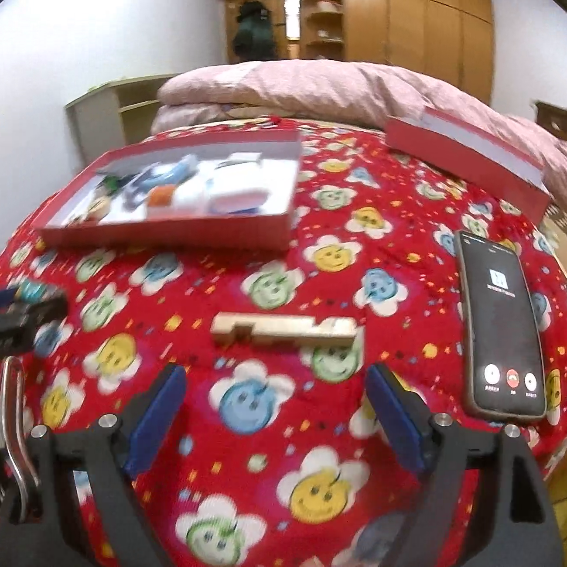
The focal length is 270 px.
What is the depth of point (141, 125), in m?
1.270
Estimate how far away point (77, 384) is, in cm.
12.7
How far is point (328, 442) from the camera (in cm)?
11.1
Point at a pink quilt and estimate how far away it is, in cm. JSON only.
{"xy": [320, 87], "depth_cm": 58.5}
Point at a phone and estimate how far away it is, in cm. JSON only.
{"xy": [497, 322], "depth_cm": 14.1}
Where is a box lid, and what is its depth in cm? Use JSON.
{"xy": [464, 157], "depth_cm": 26.9}
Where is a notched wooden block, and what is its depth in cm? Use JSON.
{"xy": [284, 329], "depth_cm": 14.0}
